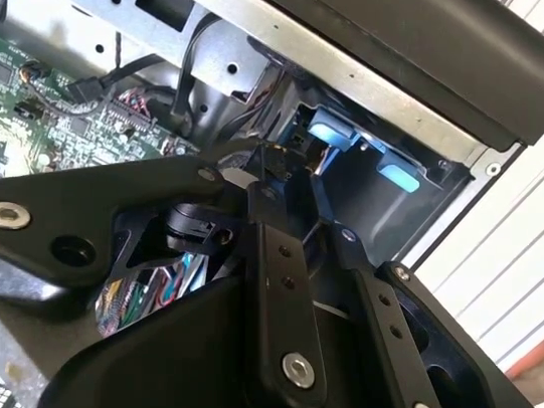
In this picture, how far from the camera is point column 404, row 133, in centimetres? 13.4 centimeters
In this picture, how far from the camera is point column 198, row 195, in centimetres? 9.9 centimeters
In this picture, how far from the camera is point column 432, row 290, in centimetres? 37.2 centimeters
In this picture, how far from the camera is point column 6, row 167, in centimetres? 29.9 centimeters
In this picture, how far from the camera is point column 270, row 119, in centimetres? 19.0 centimeters
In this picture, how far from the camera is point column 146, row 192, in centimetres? 8.9 centimeters
